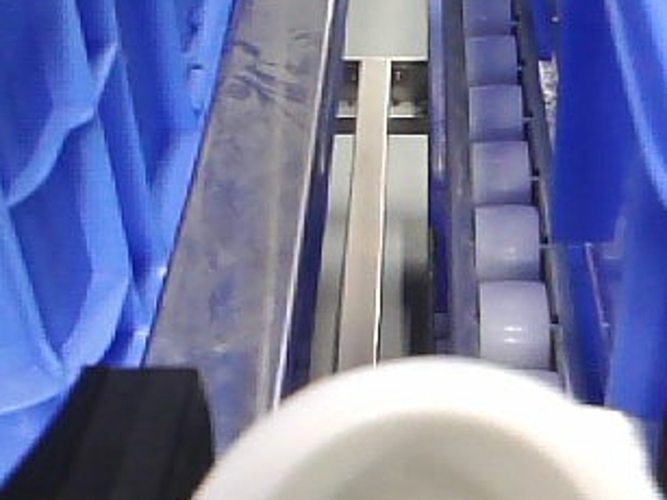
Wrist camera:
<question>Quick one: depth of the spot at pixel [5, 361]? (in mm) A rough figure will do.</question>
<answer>~269 millimetres</answer>
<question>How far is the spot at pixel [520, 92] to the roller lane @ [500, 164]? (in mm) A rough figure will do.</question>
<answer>~45 millimetres</answer>
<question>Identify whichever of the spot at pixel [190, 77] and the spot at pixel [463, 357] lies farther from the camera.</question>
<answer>the spot at pixel [190, 77]</answer>
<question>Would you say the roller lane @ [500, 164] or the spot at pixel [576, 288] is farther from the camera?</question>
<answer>the roller lane @ [500, 164]</answer>
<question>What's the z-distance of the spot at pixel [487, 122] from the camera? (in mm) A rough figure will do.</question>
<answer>~401 millimetres</answer>
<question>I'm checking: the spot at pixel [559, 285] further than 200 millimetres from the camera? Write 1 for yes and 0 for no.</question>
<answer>1</answer>
